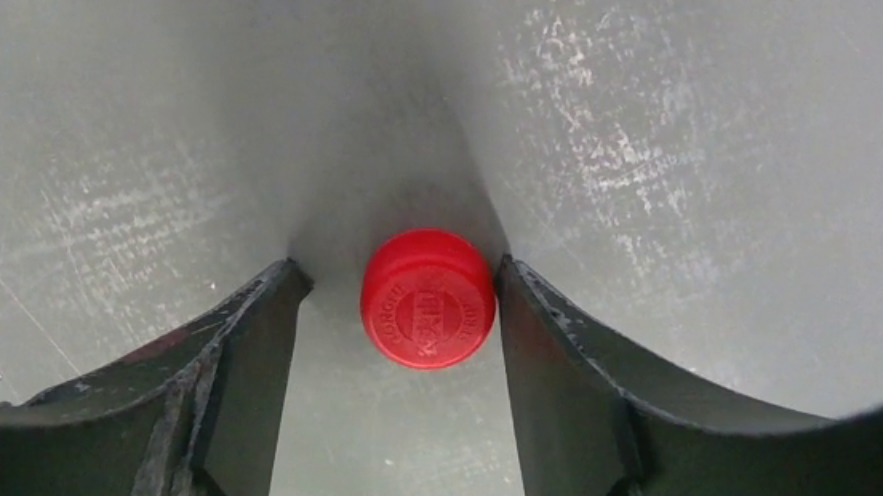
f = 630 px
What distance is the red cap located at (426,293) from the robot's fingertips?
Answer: 1.2 cm
